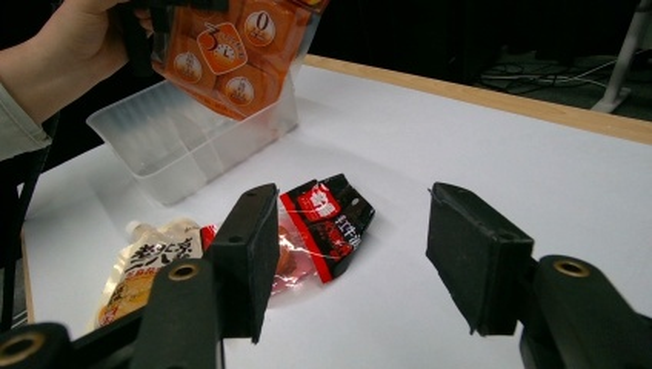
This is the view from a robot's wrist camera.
<question>Width across the packet at (331, 212), please.</question>
<answer>A gripper closing on the packet at (331, 212) needs an opening of about 6.5 centimetres.</answer>
